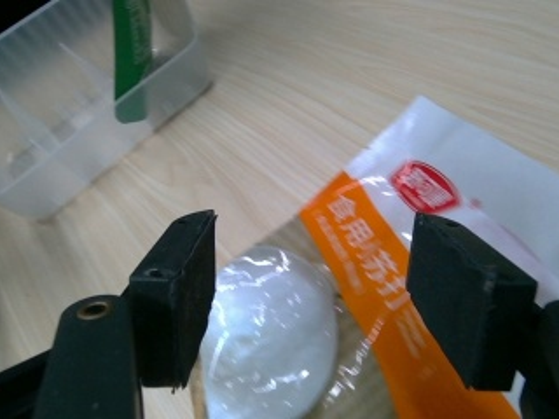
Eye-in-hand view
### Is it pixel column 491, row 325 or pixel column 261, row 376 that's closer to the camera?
Pixel column 491, row 325 is in front.

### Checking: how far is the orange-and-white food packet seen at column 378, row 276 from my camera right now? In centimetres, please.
I'd say 17.5 centimetres.

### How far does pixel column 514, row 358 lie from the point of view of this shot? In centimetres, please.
7.0 centimetres, roughly.

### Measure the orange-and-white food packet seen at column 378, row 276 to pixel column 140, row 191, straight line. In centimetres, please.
The distance is about 22.2 centimetres.

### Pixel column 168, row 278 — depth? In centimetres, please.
Its depth is about 6.8 centimetres.

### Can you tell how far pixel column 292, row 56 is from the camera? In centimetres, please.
It's about 36.3 centimetres away.

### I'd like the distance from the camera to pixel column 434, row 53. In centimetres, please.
That's 31.1 centimetres.

